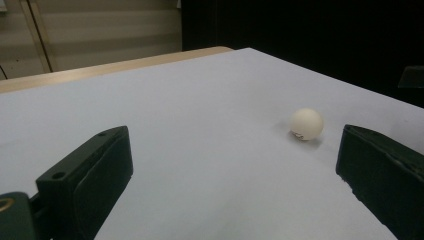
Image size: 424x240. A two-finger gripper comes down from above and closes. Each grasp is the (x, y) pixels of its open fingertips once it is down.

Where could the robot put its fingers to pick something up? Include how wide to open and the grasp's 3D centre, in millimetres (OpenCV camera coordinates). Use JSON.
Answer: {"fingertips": [[289, 117], [320, 154]], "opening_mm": 75, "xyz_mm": [114, 17, 272]}

